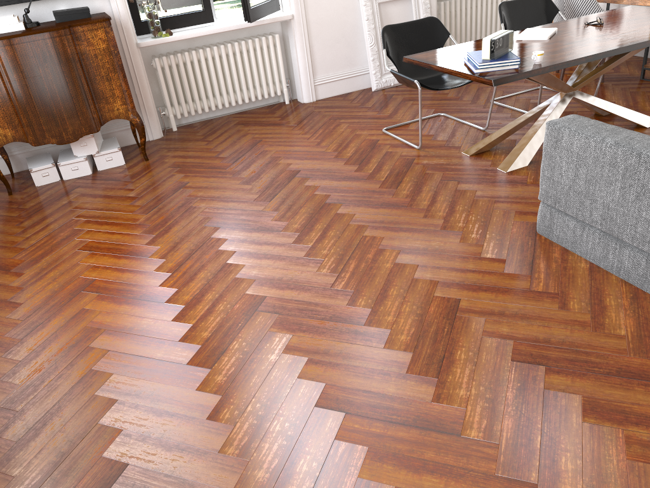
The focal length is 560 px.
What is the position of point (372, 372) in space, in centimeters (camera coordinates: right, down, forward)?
(20, 49, 238)

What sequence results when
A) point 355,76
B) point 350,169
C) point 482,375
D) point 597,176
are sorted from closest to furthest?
point 482,375 < point 597,176 < point 350,169 < point 355,76

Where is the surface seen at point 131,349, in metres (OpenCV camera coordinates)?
(-0.93, 0.45, 2.71)

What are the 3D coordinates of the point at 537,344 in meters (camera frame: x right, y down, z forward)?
(0.91, 0.37, 2.41)

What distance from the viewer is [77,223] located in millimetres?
4056

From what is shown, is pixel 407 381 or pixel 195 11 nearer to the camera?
pixel 407 381

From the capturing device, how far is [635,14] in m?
4.38

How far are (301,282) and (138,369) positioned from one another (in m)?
0.94

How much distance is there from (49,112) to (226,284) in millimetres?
2540

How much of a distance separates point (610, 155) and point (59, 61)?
13.1ft

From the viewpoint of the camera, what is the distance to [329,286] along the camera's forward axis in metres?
2.97

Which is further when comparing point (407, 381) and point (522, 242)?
point (522, 242)

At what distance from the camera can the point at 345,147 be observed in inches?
188

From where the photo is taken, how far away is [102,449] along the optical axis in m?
2.18

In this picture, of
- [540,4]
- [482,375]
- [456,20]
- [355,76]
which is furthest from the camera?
[456,20]

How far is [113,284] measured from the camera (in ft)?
10.7

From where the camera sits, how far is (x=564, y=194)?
291cm

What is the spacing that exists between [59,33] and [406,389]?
3849 millimetres

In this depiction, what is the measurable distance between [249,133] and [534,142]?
2631 mm

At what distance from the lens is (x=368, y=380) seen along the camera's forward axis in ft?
7.67

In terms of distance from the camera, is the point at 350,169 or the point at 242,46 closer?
the point at 350,169

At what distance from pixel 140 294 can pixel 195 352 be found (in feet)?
2.28

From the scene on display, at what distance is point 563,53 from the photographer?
11.8ft
